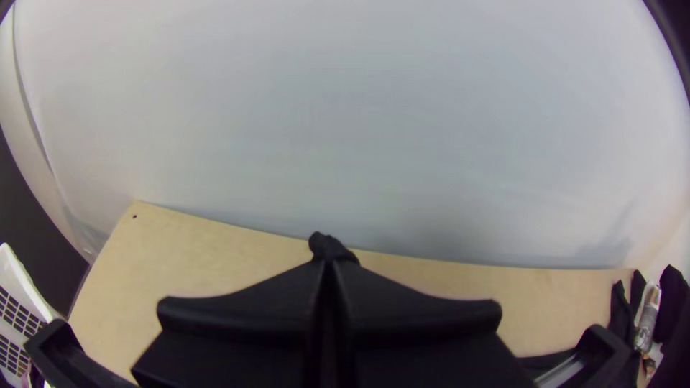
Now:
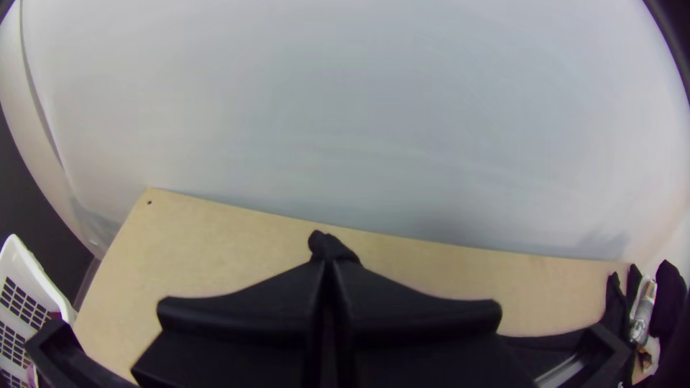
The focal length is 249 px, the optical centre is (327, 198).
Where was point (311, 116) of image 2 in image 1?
[299, 126]
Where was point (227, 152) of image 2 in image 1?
[211, 165]
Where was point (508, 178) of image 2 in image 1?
[514, 189]
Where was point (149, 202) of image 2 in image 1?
[134, 216]
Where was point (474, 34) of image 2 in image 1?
[479, 31]
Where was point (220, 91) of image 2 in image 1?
[200, 99]
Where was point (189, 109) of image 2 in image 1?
[169, 119]
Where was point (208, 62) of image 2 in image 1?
[187, 68]
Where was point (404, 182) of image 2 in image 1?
[402, 196]
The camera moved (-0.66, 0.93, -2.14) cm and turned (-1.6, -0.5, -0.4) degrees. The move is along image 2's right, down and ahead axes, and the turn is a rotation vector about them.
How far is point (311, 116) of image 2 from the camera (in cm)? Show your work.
In image 1: (299, 126)
Lens distortion: small
Corrected for the turn = (299, 126) rotated by (1.6, 0.5, 0.4) degrees = (302, 118)
Disparity in x = 302 - 311 = -9 px, too small to triangulate
Depth by eye ≈ 21.7 cm
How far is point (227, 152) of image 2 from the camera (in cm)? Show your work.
In image 1: (211, 165)
Lens distortion: too large to triangulate
Depth by eye ≈ 25.3 cm
